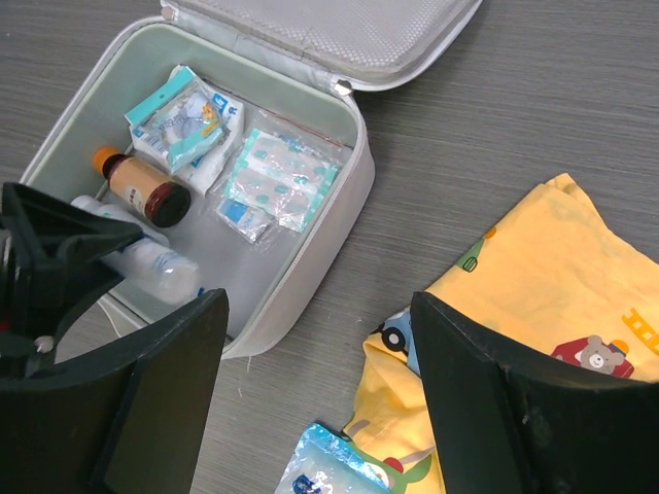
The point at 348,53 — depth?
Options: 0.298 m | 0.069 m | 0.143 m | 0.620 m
0.298 m
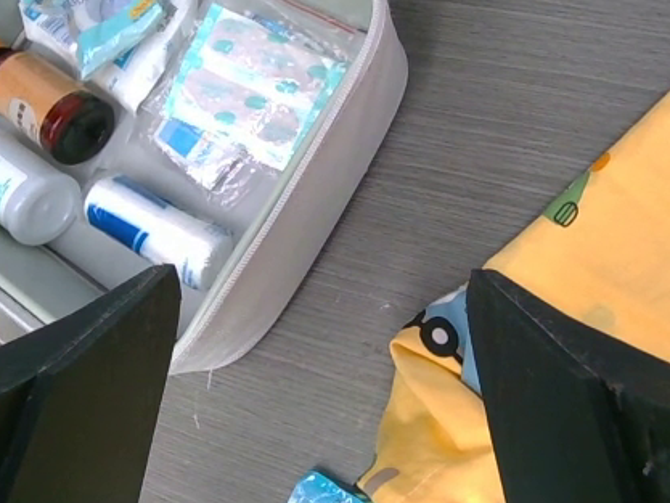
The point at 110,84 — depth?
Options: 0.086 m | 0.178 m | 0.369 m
0.369 m
